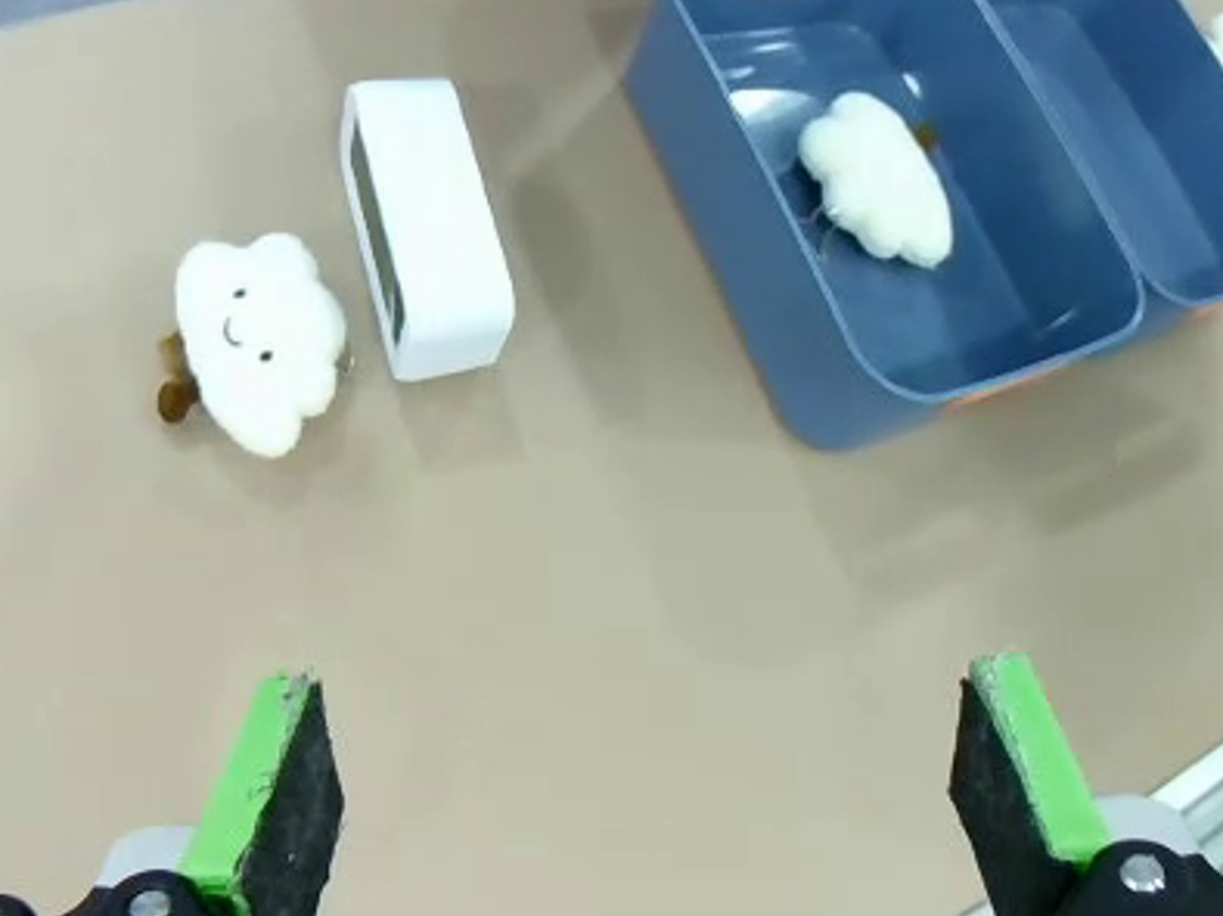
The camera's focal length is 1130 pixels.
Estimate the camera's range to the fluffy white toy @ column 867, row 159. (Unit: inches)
23.2
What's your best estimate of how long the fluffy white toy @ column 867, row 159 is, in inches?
4.0
